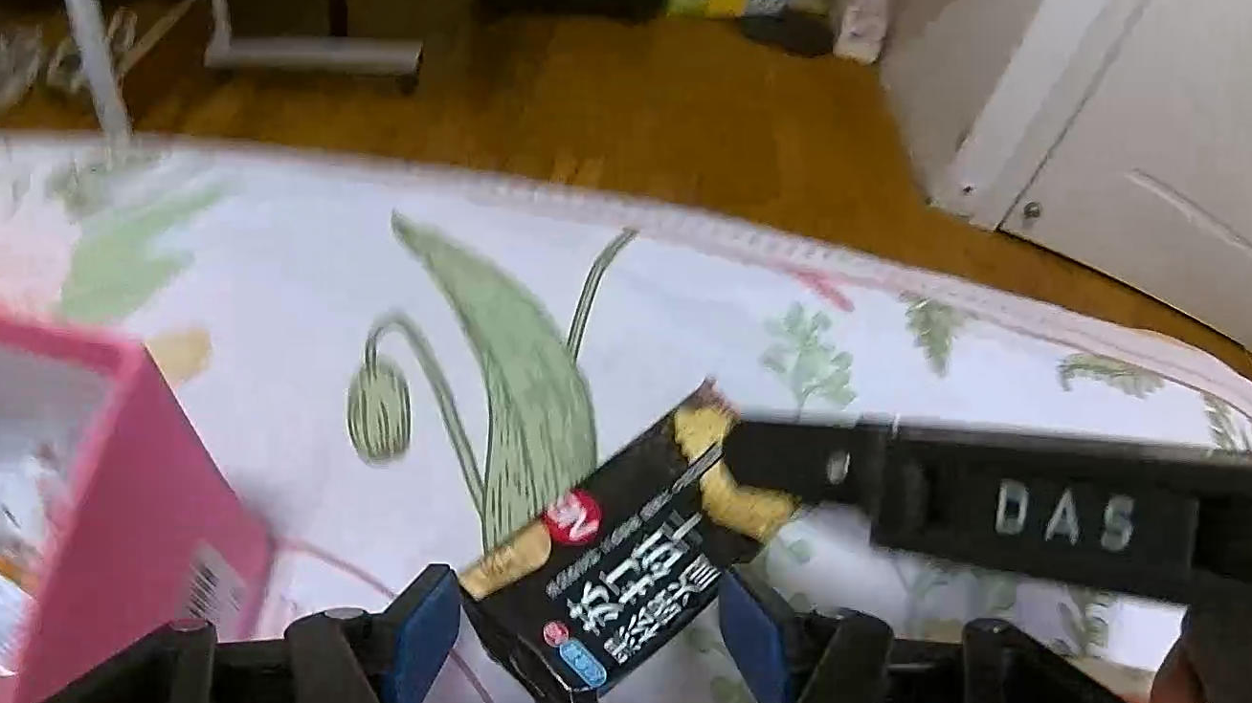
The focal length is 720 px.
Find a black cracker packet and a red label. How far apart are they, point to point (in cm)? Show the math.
Black cracker packet: pixel (622, 562), depth ≈ 21.0 cm
Red label: pixel (570, 518), depth ≈ 21.5 cm
Gap across the image ≈ 2.0 cm
Depth gap = 21.5 − 21.0 = 0.5 cm
Straight-line distance = √(gap across the image² + depth gap²) = √(2.0² + 0.5²) = 2.1 cm
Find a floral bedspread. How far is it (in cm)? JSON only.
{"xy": [309, 298], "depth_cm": 27.0}
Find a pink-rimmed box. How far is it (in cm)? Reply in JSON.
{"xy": [149, 523], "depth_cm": 12.8}
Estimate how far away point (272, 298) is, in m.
0.27
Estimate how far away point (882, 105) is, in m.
1.26
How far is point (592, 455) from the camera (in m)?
0.24
